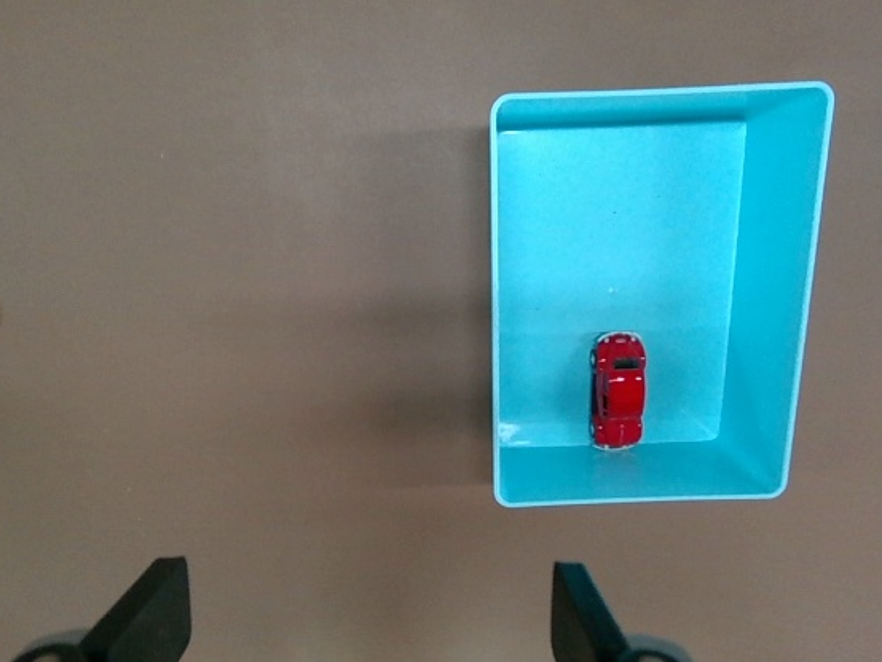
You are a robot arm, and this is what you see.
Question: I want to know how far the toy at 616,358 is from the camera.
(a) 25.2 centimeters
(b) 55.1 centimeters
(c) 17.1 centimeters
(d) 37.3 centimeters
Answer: b

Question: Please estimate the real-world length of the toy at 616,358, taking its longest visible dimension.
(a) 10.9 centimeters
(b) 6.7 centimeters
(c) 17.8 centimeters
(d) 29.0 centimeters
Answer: a

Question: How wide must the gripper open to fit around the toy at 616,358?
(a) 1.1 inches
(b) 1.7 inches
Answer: b

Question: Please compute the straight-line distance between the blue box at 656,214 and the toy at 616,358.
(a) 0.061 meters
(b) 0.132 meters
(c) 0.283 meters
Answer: b

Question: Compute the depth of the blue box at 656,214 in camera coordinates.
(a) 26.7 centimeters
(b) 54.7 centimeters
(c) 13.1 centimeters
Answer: b

